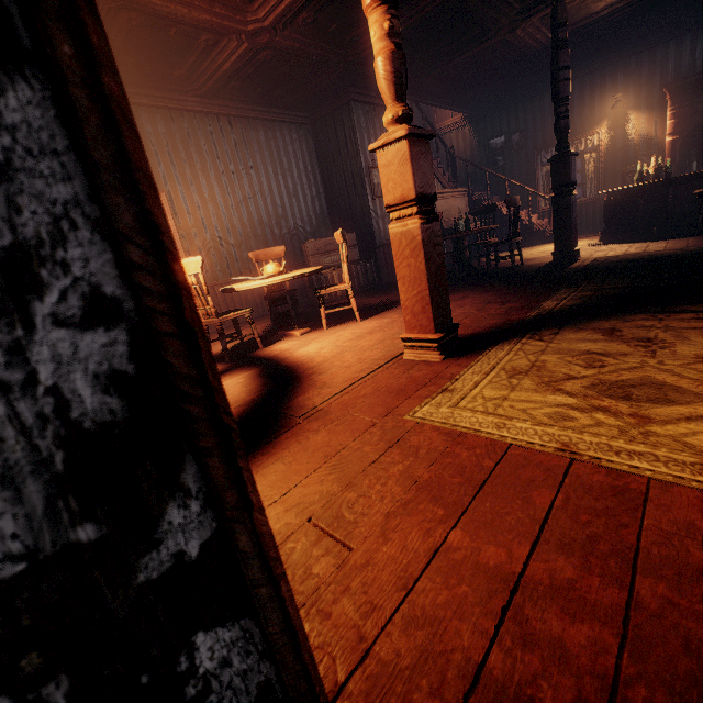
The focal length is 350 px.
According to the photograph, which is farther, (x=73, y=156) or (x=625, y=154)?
(x=625, y=154)

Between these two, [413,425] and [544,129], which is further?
[544,129]

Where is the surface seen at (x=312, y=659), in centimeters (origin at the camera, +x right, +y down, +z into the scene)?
(-5, 42, 48)

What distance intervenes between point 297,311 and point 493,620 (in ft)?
16.2

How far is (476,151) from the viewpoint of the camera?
35.5 ft

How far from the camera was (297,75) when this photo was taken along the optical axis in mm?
6090

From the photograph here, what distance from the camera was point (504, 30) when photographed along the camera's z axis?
19.9ft

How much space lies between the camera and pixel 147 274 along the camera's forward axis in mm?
292

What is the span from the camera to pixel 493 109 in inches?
398

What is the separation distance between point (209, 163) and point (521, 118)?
28.3 feet

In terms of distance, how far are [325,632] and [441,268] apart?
2.40 m

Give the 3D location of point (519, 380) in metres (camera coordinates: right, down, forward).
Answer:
(1.01, 0.18, 2.12)

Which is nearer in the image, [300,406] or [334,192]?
[300,406]

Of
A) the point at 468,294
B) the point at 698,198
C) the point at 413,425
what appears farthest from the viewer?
the point at 698,198

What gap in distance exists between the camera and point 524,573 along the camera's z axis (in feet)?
3.35

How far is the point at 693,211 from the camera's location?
6.23 meters

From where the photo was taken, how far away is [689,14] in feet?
23.0

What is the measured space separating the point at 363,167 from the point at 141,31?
4285mm

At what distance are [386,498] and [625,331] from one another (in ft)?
7.21

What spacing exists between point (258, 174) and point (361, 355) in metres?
5.65

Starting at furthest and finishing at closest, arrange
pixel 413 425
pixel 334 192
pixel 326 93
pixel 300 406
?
pixel 334 192 > pixel 326 93 > pixel 300 406 > pixel 413 425

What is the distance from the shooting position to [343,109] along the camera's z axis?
24.1ft

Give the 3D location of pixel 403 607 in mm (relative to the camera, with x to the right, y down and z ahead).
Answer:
(148, 729, 999)
